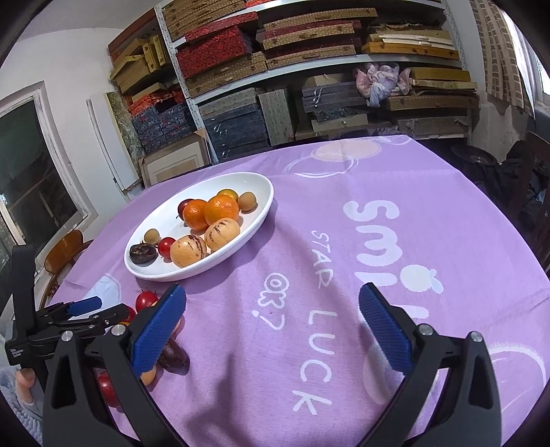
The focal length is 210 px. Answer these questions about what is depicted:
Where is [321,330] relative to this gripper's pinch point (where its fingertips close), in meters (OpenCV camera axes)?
(0.038, 0.047, 0.021)

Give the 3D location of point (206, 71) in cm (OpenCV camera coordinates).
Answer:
(-40.0, -95.1, 99.9)

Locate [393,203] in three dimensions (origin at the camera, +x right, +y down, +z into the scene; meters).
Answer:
(0.163, -0.031, 0.247)

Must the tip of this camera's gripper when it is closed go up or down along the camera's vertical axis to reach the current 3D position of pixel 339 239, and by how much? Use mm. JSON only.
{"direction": "up", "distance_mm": 22}

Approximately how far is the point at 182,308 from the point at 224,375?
0.270ft

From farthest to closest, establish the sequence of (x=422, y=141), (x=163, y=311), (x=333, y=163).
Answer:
1. (x=422, y=141)
2. (x=333, y=163)
3. (x=163, y=311)

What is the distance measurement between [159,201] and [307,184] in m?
0.42

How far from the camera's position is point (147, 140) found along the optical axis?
1.42m

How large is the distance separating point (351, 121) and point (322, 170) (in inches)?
38.05

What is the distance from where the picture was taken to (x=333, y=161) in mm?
402

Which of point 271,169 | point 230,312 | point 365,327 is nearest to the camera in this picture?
point 365,327

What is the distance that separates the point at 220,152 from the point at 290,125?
1.695 ft

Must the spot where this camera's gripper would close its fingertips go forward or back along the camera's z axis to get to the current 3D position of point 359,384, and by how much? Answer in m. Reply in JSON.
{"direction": "back", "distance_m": 0.024}

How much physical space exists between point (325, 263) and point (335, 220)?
0.283 ft

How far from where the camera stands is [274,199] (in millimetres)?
327

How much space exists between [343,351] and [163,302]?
0.13 m

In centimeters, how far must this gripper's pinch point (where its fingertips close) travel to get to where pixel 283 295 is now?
6.6

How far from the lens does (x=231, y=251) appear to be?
22.8cm

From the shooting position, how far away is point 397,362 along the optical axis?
0.06m

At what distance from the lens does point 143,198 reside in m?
0.63

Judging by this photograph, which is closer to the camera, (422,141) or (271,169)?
(271,169)

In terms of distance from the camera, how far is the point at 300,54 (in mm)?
898

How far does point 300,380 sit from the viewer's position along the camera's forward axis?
122mm

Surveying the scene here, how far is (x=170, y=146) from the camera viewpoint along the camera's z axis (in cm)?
130.5

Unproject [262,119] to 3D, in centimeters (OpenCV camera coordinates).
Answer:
(-5.9, -67.7, 121.4)

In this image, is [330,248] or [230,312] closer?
[230,312]

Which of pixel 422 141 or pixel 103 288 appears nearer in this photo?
pixel 103 288
